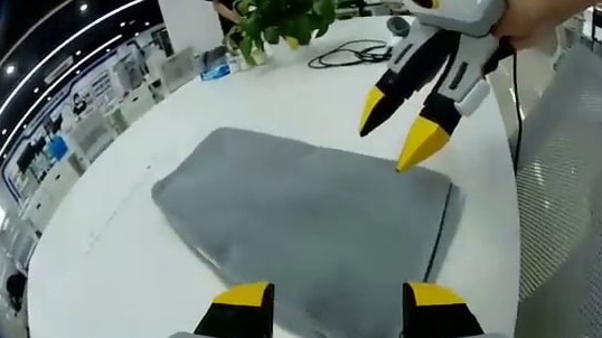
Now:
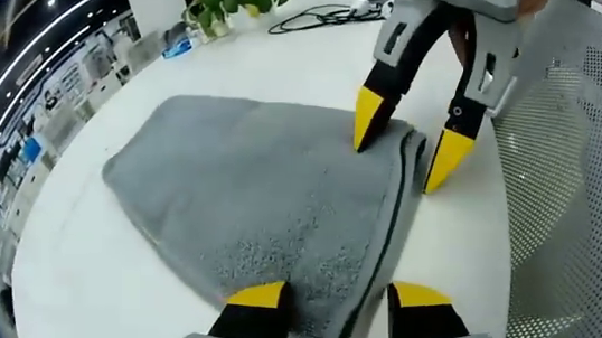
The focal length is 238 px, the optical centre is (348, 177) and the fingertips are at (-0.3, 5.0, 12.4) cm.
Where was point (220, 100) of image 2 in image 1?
[271, 138]
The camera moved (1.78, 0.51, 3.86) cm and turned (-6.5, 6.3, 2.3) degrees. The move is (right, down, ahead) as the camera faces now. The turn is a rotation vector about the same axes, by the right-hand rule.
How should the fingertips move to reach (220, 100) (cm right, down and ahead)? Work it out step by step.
In image 1: (271, 138)
Lens distortion: too large to triangulate
Estimated depth ≈ 25.0 cm
Right of the camera ≈ -15.6 cm
Down from the camera ≈ -9.4 cm
Offset = (right, down, depth) − fingertips = (-15.6, -9.4, 25.0) − (-0.3, 5.0, 12.4) = (-15.3, -14.4, 12.6) cm
Would the fingertips close on that exact spot? no
